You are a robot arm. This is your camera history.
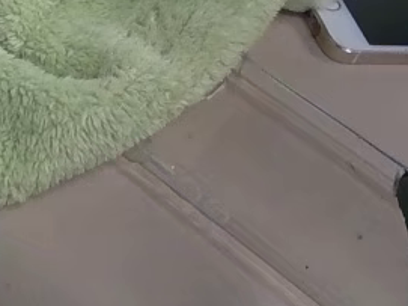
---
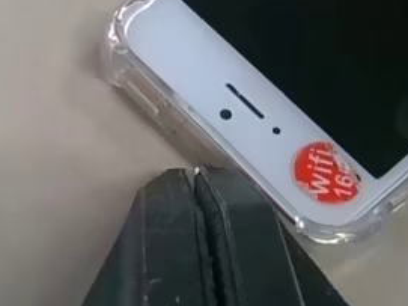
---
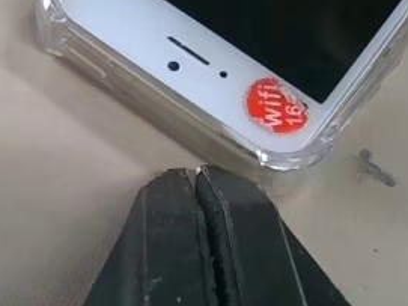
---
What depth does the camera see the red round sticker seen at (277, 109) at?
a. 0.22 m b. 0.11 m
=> b
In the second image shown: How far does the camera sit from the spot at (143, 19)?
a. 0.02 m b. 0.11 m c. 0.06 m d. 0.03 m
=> b
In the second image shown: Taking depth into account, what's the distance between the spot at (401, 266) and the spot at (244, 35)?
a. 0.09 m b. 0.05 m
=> b
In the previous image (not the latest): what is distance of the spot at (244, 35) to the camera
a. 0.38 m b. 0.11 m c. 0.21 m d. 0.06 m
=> b
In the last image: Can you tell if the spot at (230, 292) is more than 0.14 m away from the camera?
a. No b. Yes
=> a
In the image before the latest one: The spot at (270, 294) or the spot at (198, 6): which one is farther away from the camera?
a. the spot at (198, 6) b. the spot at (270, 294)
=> a
